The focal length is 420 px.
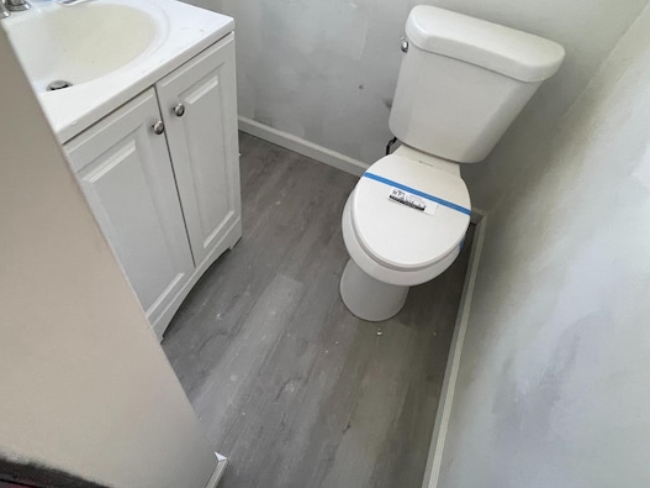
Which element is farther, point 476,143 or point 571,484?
point 476,143

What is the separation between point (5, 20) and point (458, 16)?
1.16 metres

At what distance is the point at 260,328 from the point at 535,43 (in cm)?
116

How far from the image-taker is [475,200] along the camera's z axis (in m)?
1.74

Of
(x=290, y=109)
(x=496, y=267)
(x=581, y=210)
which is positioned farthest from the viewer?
(x=290, y=109)

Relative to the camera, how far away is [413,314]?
1504 millimetres

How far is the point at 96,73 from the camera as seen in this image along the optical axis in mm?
1026

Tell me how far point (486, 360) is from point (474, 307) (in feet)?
1.19

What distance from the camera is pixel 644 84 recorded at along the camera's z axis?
872mm

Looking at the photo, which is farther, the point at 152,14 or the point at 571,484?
the point at 152,14

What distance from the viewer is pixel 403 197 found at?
125cm

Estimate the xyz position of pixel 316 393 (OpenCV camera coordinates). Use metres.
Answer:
(-0.03, 0.45, 1.28)

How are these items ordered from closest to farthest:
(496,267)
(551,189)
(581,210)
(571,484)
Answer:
(571,484)
(581,210)
(551,189)
(496,267)

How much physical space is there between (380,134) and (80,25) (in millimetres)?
1114

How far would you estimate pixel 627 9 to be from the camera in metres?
1.14

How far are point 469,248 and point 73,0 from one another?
1.50 metres

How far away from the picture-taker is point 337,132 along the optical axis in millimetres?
1848

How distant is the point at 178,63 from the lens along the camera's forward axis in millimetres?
894

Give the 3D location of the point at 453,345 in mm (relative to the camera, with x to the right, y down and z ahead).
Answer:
(420, 333, 1404)

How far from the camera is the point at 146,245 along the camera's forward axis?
3.52ft

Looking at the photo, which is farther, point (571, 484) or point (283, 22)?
point (283, 22)

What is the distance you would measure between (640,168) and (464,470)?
2.25 feet

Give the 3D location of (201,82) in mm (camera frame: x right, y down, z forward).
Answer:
(-301, -393, 1016)
